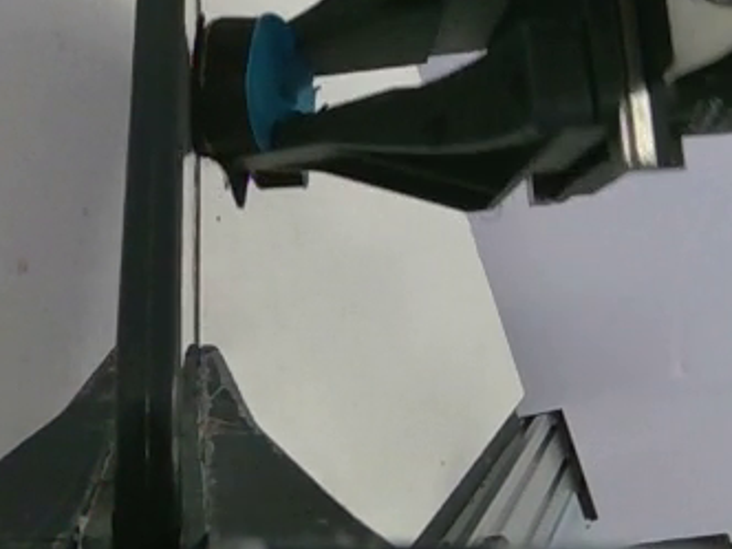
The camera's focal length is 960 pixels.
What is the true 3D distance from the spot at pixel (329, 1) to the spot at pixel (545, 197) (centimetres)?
My estimate is 8.1cm.
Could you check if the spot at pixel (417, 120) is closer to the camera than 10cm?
Nope
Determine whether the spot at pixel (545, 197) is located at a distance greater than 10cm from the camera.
Yep
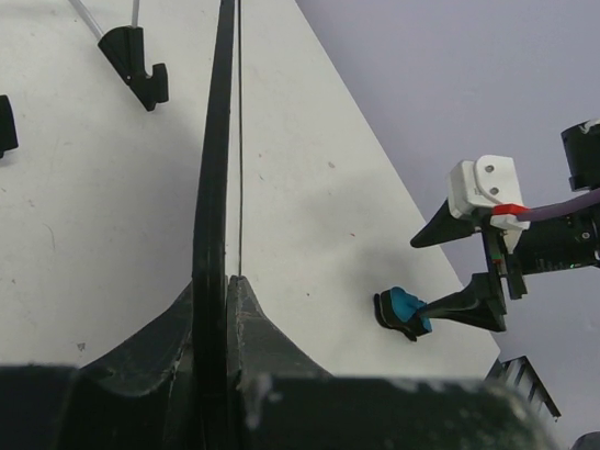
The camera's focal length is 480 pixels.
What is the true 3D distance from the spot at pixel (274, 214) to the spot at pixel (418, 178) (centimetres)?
My estimate is 37.7cm.
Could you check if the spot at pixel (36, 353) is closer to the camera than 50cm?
Yep
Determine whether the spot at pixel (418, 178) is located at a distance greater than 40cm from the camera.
Yep
